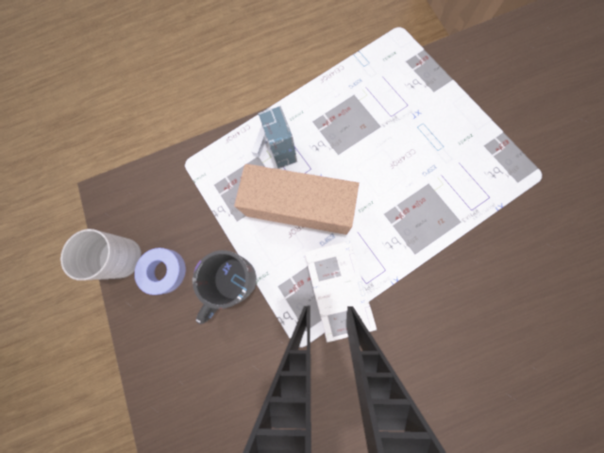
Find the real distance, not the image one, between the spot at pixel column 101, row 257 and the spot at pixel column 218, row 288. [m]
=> 0.19
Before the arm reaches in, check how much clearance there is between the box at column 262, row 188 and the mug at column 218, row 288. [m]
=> 0.06
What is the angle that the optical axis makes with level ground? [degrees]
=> 78
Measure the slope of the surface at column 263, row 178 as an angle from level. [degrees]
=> 0
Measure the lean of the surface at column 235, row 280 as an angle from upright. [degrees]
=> 90
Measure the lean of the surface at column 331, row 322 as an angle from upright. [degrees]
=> 90
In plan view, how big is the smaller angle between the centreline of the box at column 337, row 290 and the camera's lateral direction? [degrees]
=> 76
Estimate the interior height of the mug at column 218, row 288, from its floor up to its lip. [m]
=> 0.06
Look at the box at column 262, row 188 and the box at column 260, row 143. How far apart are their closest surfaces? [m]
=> 0.04
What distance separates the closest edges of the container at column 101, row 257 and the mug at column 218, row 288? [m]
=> 0.12
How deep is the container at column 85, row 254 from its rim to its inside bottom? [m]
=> 0.06
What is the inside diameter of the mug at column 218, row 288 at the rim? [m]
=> 0.06
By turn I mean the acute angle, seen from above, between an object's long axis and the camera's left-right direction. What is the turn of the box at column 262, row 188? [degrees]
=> 11
